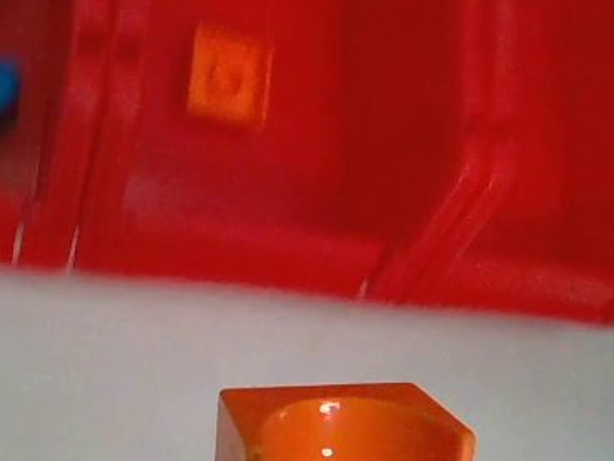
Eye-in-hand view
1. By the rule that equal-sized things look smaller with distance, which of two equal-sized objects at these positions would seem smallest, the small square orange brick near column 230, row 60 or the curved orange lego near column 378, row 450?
the small square orange brick
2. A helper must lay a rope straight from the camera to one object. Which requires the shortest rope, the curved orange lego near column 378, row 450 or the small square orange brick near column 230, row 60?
the curved orange lego
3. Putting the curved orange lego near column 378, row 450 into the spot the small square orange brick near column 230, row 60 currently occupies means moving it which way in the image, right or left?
left
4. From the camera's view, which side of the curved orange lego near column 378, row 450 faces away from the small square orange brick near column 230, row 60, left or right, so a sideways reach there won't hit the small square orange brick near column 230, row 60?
right
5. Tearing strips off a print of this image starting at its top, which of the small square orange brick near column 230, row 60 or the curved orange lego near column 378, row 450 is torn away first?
the small square orange brick
